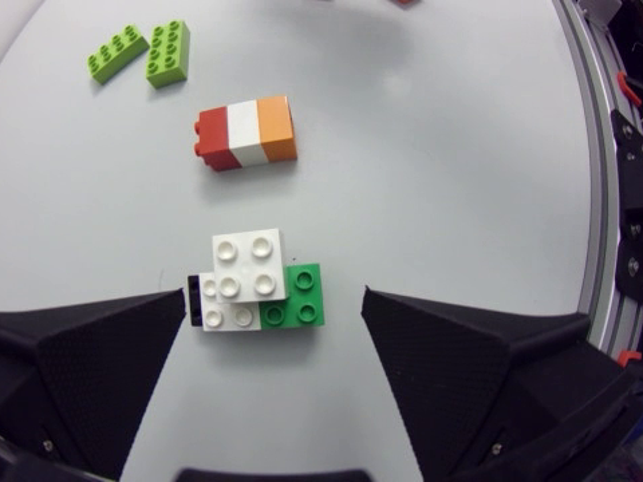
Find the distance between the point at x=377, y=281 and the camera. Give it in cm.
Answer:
18.5 cm
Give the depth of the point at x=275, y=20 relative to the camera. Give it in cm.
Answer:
21.3 cm
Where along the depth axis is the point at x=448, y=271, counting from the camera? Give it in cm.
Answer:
18.5 cm
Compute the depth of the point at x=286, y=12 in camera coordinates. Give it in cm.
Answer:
21.4 cm
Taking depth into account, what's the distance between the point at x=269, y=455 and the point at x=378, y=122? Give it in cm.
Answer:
24.3 cm
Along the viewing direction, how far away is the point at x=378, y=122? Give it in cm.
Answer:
19.9 cm
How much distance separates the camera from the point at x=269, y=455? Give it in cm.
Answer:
17.1 cm
